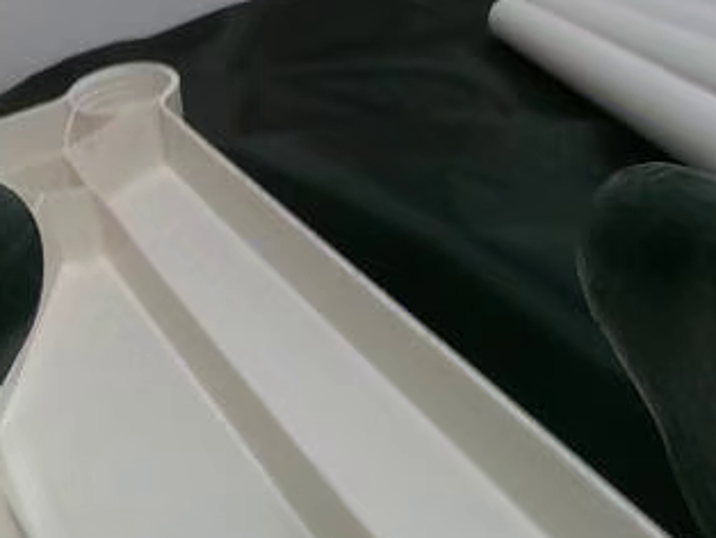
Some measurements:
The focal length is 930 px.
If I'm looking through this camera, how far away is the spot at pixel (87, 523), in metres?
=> Approximately 0.271 m
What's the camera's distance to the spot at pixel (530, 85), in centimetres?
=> Approximately 47.7 cm
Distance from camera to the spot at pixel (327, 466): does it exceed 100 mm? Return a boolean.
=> True
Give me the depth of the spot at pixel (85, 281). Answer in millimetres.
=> Approximately 365 mm
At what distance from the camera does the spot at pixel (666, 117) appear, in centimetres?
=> Approximately 41.1 cm
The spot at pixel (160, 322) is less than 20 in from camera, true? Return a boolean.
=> True
